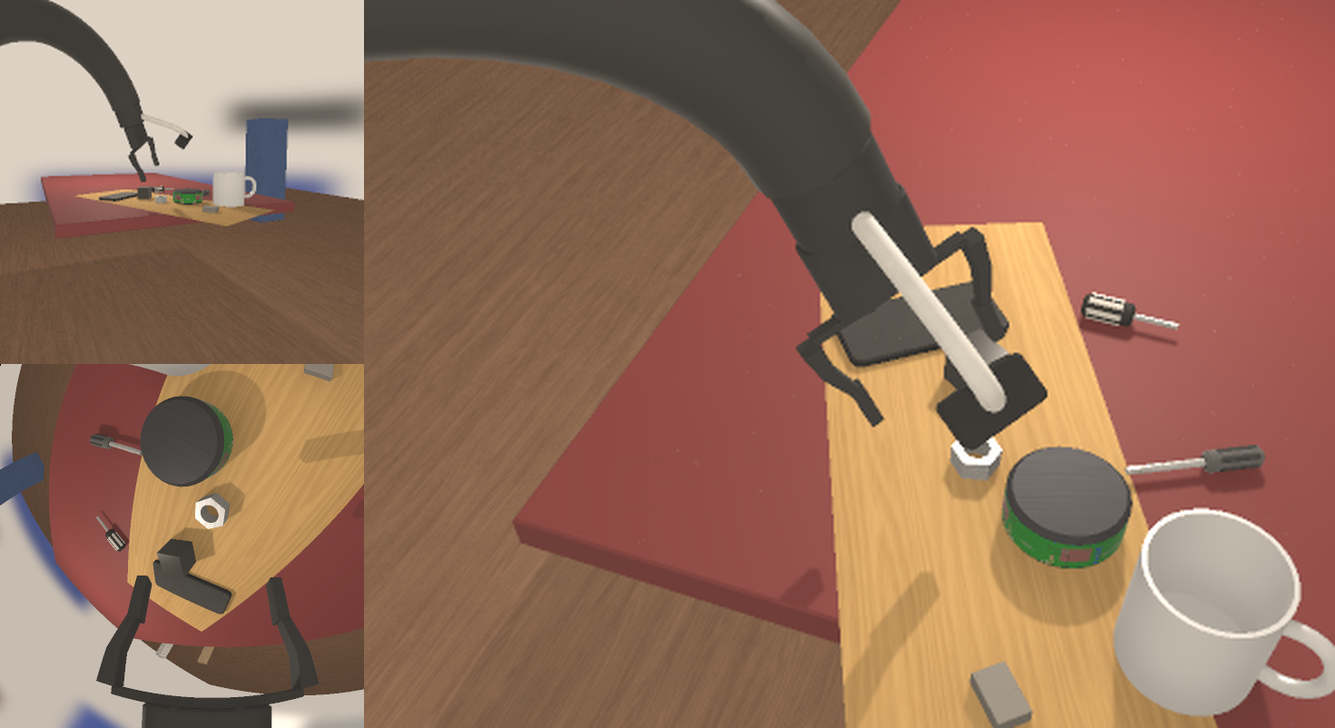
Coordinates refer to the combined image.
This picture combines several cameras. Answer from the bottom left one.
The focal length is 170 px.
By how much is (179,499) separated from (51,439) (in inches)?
90.97

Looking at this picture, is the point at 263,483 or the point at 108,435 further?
the point at 108,435

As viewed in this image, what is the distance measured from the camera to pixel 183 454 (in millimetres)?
134

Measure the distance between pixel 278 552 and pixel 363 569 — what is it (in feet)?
0.38

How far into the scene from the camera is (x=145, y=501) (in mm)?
235

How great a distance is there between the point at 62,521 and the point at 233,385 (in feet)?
1.79

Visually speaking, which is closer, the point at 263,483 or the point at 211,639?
the point at 263,483

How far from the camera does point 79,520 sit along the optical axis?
14.95 inches

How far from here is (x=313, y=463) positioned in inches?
4.24

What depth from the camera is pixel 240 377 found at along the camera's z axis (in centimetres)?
9.5

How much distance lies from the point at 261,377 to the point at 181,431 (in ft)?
0.29

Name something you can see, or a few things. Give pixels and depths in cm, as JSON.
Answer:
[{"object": "screwdriver", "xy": [109, 443], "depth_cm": 19.3}, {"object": "nut", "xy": [209, 517], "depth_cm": 18.9}, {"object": "cube", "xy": [177, 557], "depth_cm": 21.1}, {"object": "phone", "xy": [193, 589], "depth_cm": 28.0}, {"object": "can", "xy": [185, 441], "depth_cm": 12.5}]

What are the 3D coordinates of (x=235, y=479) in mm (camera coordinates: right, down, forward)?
(51, -66, 157)

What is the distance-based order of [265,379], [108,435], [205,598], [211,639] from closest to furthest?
[265,379] < [108,435] < [205,598] < [211,639]

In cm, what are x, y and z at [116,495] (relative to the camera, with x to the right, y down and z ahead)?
(-10.5, -8.0, 25.8)

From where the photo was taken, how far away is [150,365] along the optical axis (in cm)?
8.6

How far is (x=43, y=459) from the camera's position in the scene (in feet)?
5.62

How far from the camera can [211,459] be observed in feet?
0.41
